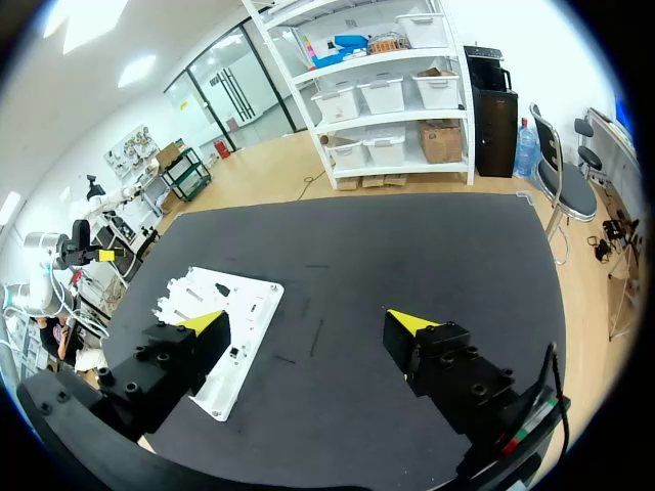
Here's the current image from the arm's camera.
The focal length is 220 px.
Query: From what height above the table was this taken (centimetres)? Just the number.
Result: 27.7
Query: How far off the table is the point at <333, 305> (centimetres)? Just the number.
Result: 0.0
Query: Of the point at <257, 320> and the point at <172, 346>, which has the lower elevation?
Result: point at <257, 320>
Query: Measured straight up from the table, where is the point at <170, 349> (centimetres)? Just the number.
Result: 22.9
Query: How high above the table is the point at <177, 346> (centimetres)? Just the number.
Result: 22.8
